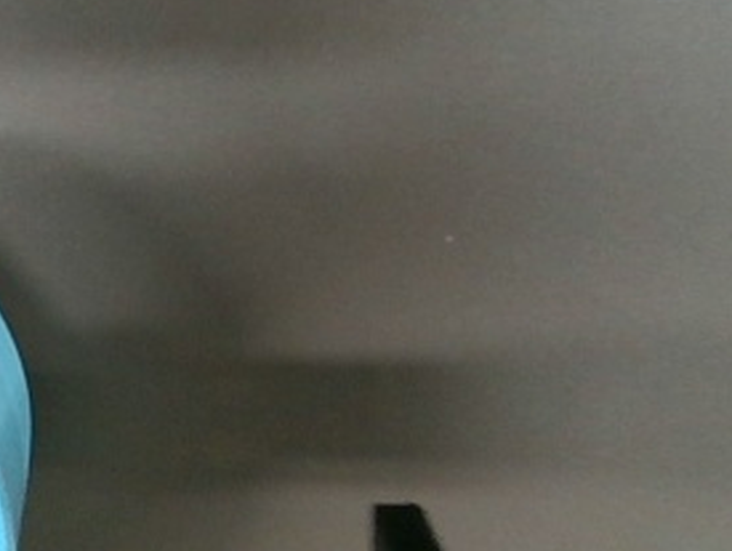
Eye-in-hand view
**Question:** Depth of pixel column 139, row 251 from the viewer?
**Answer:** It's about 196 mm away.

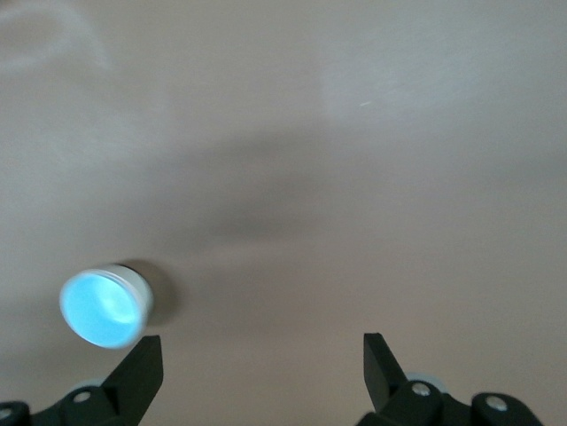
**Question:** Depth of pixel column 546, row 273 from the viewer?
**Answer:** It's about 452 mm away.

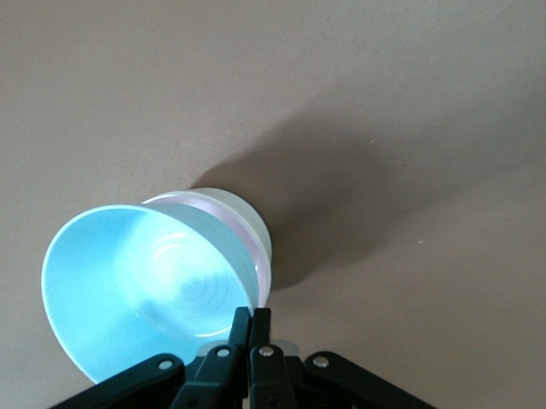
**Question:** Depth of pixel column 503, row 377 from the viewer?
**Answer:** It's about 241 mm away.

